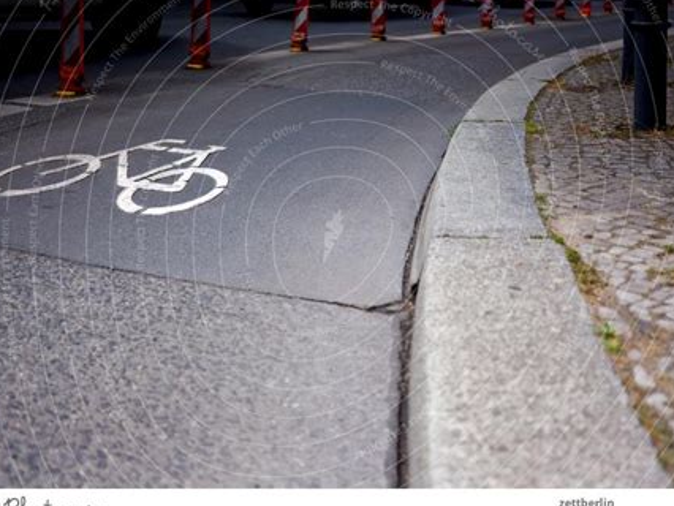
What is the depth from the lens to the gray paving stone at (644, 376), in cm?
212.3
